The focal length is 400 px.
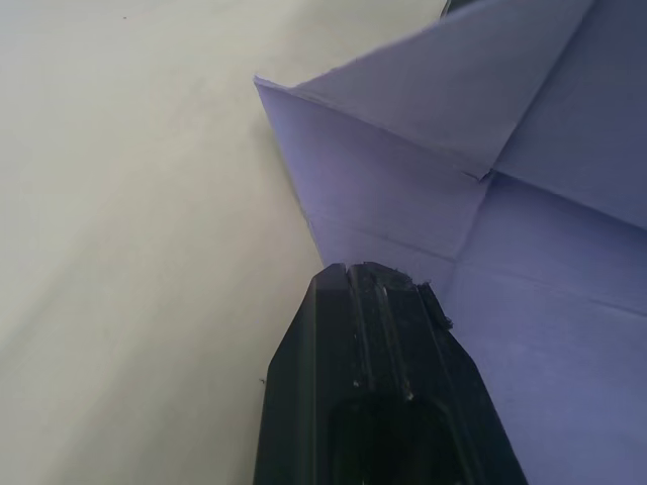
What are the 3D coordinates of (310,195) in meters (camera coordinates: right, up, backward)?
(-0.004, 0.013, -0.111)

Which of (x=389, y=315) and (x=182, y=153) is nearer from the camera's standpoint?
(x=389, y=315)

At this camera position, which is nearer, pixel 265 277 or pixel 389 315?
pixel 389 315

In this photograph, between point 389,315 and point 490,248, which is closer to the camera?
point 389,315

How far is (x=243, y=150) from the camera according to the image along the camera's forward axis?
0.124m

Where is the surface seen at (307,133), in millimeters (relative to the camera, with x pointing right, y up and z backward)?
(-5, 31, -115)

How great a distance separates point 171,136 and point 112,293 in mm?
57

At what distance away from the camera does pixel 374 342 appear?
62 millimetres

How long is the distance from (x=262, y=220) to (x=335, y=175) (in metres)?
0.024

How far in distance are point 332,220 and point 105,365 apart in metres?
0.066

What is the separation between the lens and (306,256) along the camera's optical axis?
104 millimetres

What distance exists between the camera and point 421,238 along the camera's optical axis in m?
0.105

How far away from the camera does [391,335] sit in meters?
0.063

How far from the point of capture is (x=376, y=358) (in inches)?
2.35

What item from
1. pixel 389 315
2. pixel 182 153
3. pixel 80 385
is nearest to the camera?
pixel 389 315

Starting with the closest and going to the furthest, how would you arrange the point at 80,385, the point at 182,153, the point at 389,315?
the point at 389,315 < the point at 80,385 < the point at 182,153

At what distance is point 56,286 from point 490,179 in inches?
4.73

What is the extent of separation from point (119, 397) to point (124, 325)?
17mm

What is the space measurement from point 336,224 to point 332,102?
36 mm

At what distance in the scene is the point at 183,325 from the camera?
3.84 inches

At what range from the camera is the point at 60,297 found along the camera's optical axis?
4.04 inches

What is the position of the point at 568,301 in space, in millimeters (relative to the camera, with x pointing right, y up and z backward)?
(62, -15, -99)

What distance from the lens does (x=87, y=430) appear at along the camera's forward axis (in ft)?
0.281
